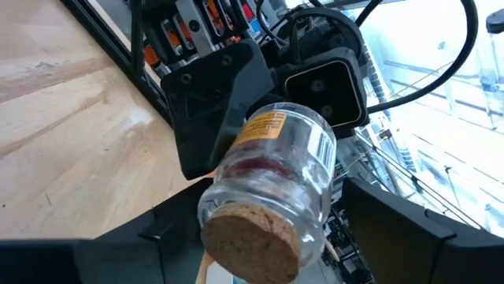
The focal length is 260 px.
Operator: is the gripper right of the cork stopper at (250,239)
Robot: yes
